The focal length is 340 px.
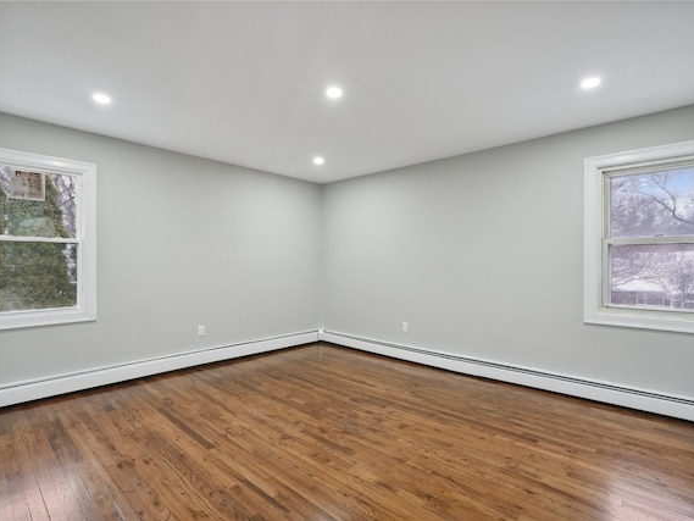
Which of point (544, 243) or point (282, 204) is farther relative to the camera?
point (282, 204)

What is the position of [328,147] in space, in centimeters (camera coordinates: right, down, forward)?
(-21, -132, 399)

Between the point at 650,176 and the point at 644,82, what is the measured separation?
1.01 metres

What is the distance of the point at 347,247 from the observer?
5477 mm

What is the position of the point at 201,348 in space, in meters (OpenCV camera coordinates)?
(-1.84, 1.11, 4.36)

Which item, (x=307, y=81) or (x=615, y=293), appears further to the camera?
(x=615, y=293)

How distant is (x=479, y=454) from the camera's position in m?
2.33

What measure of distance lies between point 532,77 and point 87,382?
188 inches

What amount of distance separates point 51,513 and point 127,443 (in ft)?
2.24

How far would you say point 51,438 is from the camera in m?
2.52

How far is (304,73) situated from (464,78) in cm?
115

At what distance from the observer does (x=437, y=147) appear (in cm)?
396

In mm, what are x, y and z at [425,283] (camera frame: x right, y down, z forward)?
(1028, 305, 4541)

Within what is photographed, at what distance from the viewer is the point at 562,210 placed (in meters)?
3.49

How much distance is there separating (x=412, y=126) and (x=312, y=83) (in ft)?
3.95

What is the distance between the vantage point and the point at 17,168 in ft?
10.5

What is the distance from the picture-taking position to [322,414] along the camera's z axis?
296 cm

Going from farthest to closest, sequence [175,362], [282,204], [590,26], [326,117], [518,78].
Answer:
[282,204] → [175,362] → [326,117] → [518,78] → [590,26]

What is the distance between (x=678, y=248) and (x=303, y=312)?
4.52 m

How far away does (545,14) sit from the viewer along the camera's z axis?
72.4 inches

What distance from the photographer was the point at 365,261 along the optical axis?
5231 mm

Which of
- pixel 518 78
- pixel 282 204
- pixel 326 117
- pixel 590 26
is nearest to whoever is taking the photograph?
pixel 590 26

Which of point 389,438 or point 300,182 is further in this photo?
point 300,182
